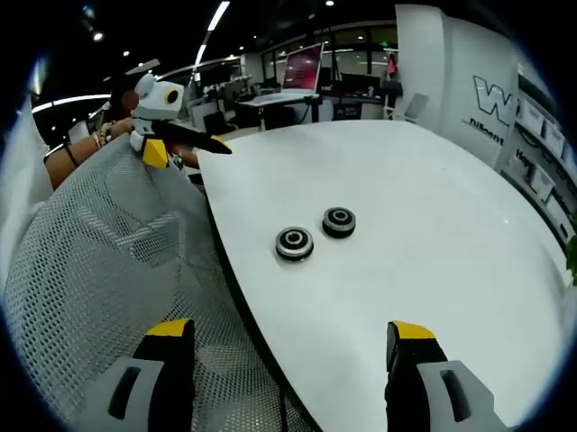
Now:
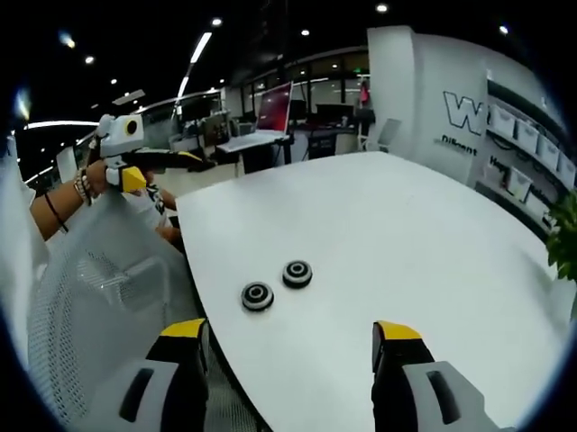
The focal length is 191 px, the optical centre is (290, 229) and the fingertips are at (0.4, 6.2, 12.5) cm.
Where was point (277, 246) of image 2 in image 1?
[313, 193]
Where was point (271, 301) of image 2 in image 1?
[310, 250]
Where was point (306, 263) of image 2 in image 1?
[350, 211]
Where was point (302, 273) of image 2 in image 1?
[345, 221]
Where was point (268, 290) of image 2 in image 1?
[307, 236]
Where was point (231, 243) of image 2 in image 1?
[261, 189]
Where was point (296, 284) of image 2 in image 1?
[337, 233]
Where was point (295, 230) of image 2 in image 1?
[332, 180]
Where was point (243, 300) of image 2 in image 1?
[278, 246]
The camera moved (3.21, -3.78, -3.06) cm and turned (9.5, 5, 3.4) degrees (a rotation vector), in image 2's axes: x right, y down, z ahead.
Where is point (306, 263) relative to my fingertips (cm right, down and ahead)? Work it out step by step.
Match in image 1: (350, 211)
Lens distortion: small
Corrected for the turn = (350, 211) rotated by (-9.5, -5, -3.4) degrees = (332, 240)
Parallax in x = 332 - 306 = 26 px
Pixels from centre = 332 - 290 = 42 px
Depth = (focal length × move right - pixels from centre × move ahead) / parallax = (191 × 3.21 - 42 × (-3.06)) / 26 = (613.11 - (-128.52)) / 26 = 741.63 / 26 = 28.5 cm
Right of the camera = (x - centre x) × depth / focal length = (306 - 290) × 28.5 / 191 = 2.4 cm
Down from the camera = (y - centre y) × depth / focal length = (263 - 229) × 28.5 / 191 = 5.1 cm
Offset = (right, down, depth) - fingertips = (2.4, 5.1, 28.5) - (0.4, 6.2, 12.5) = (2.0, -1.1, 16.0) cm
Would the fingertips close on that exact spot? no
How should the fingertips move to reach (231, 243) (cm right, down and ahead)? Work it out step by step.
Match in image 1: (261, 189)
Lens distortion: too large to triangulate
Depth by eye ≈ 35.7 cm
Right of the camera ≈ -11.5 cm
Down from the camera ≈ 2.7 cm
Offset = (right, down, depth) - fingertips = (-11.5, 2.7, 35.7) - (0.4, 6.2, 12.5) = (-11.9, -3.5, 23.2) cm
Would the fingertips close on that exact spot? no
